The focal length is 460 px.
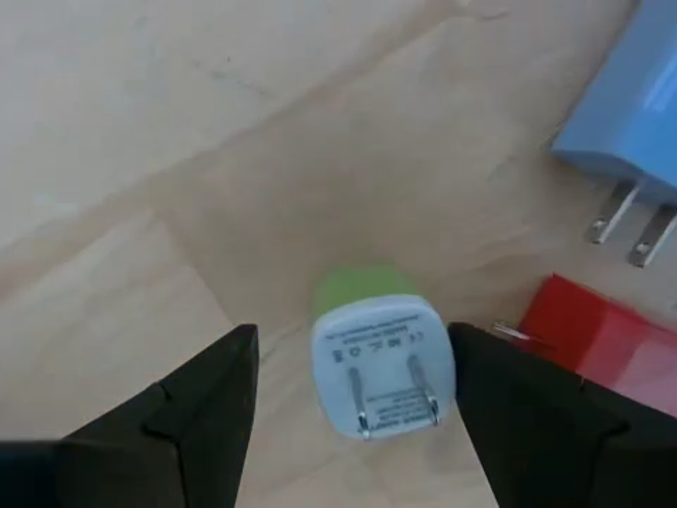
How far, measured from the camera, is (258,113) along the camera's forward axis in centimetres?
12.0

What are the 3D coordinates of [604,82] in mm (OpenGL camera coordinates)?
(66, 43, -118)

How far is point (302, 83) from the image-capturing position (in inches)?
4.70

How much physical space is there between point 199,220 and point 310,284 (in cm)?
3.7

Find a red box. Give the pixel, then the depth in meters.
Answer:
[622,354], 0.115 meters

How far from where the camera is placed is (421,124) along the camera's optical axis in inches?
4.89

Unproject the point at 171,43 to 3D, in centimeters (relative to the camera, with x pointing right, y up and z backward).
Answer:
(-4.3, 5.4, -11.4)

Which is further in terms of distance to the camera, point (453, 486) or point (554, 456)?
point (453, 486)

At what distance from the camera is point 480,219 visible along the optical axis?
13.2 cm

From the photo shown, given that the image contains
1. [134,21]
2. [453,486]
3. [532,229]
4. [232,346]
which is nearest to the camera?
[232,346]

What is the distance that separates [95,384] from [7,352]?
0.092ft

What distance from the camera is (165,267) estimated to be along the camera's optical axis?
0.13 m

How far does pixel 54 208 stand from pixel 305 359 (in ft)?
0.28

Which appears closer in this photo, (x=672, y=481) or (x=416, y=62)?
(x=672, y=481)

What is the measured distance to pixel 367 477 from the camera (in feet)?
0.50

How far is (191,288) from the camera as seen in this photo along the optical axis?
132mm

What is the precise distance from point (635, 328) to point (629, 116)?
0.164ft

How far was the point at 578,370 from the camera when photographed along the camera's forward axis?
4.57 inches
